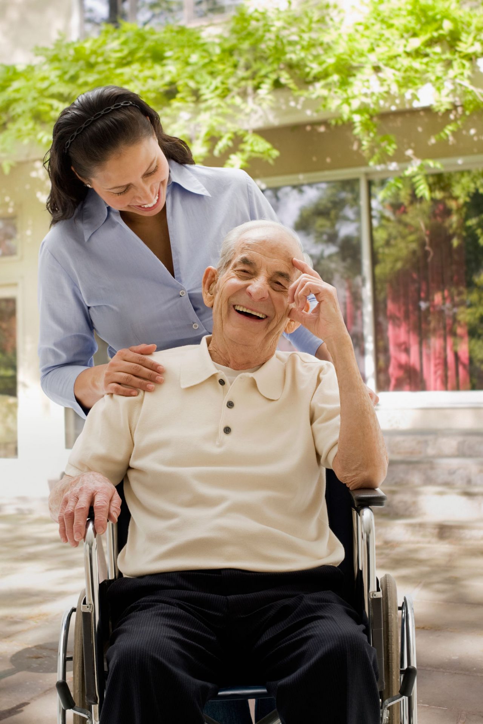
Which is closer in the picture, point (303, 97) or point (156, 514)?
point (156, 514)

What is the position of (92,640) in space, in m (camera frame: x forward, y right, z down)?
(1.45, -0.29, 0.54)

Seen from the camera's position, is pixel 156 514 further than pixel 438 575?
No

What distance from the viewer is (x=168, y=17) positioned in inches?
265

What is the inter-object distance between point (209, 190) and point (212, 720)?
138 cm

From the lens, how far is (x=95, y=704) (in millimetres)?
1424

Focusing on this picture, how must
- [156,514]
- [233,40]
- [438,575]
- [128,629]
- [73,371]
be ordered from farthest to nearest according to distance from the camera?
[233,40] → [438,575] → [73,371] → [156,514] → [128,629]

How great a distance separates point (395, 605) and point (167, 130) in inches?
214

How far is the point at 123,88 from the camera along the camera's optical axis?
76.8 inches

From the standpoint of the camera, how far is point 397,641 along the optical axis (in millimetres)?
1613

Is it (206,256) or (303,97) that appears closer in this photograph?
(206,256)

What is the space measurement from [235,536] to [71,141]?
1033mm

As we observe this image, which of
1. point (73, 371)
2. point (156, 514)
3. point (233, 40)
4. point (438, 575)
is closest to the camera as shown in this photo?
point (156, 514)

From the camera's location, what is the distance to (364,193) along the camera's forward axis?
6.37 meters

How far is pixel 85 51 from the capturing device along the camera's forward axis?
643 cm

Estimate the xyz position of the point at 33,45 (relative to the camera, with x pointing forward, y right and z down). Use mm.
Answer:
(6996, -1932, -2937)

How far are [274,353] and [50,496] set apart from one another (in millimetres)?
655

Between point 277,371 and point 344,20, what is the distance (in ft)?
16.3

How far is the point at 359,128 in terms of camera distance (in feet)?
19.8

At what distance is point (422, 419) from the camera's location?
6.20m

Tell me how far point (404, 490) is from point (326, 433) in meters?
3.88

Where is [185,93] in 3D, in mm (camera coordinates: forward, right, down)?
(6250, -462, -2226)

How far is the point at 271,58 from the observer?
6062 mm
